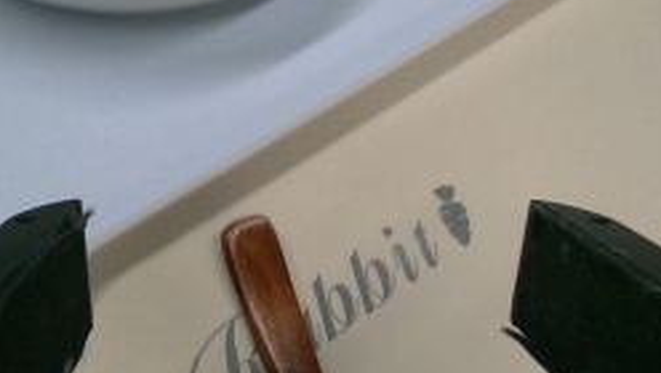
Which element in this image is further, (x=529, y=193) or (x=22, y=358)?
(x=529, y=193)

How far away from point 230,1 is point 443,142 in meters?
0.10

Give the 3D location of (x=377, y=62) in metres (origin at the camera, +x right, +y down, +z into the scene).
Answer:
(0.016, -0.043, 0.212)

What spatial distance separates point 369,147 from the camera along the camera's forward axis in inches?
7.53

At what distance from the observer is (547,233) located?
9.8 centimetres

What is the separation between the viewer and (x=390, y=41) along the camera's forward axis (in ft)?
0.71

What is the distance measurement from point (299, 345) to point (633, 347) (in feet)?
0.30

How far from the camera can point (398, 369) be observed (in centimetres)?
15.8

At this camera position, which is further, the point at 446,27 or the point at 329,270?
the point at 446,27

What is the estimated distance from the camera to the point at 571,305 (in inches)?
3.63

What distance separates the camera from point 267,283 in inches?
6.41

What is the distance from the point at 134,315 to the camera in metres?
0.16

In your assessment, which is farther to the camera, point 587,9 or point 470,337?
point 587,9

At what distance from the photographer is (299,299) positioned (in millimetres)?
164

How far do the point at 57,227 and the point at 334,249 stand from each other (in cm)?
9.9

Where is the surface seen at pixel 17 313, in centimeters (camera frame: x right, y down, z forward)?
(-4.0, 1.6, 6.9)

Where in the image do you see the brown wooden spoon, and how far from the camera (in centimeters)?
(294,366), 15.3 centimeters

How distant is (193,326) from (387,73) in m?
0.10
